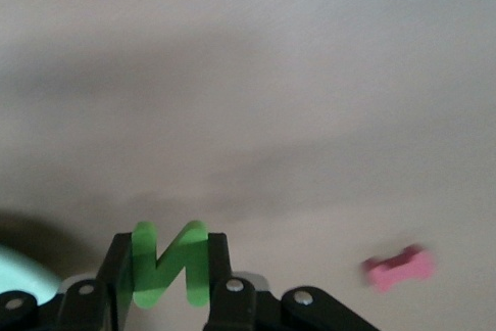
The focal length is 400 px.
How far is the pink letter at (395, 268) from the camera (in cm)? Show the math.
Real size ≈ 4.1 cm
Edges: (365, 279), (432, 256)
Size in the image = √((432 − 365)² + (279 − 256)²) = 71 px
Depth = focal length × real size ÷ size in the image = 400 × 4.1 ÷ 71 = 23.1 cm
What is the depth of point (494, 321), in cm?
22.8
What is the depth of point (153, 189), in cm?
21.3
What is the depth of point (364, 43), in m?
0.194
